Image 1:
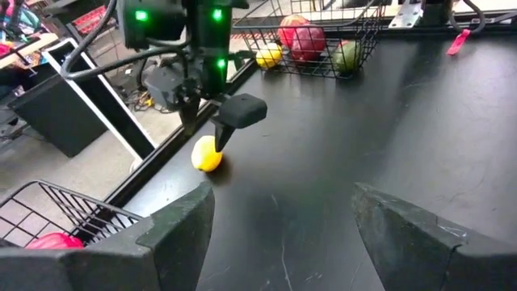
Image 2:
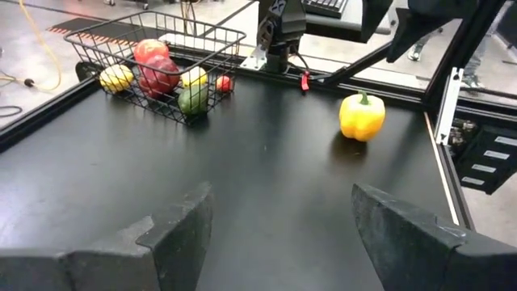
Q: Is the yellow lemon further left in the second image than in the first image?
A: Yes
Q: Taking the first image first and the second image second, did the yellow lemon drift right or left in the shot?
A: Left
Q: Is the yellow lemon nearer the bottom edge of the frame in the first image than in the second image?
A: Yes
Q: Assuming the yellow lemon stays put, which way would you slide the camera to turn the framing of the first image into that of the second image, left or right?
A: Right
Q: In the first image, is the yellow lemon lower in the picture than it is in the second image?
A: Yes
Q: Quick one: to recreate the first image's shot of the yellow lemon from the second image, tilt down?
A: No
